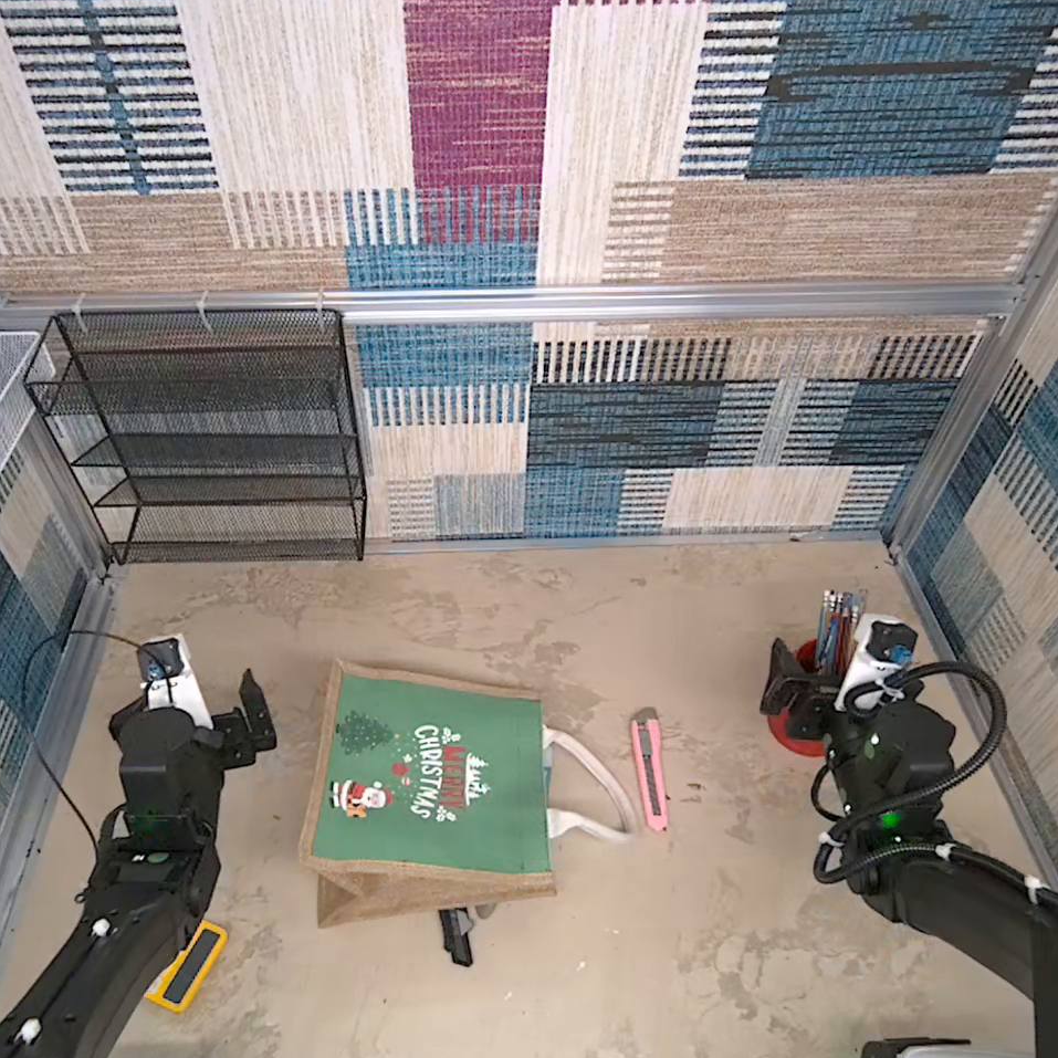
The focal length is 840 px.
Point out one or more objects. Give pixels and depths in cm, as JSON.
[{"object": "black wire mesh shelf", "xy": [161, 431], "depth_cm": 113.0}]
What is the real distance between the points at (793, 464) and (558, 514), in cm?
33.6
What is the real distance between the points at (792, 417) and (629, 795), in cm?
55.4
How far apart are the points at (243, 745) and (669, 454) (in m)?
0.71
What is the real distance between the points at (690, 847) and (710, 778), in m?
0.10
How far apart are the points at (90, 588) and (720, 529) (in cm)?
95.4
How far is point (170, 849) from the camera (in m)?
0.66
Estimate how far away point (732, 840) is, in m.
0.94
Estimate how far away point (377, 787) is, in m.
0.87
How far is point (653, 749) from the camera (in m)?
1.00
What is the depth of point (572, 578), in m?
1.20
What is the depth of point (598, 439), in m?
1.14
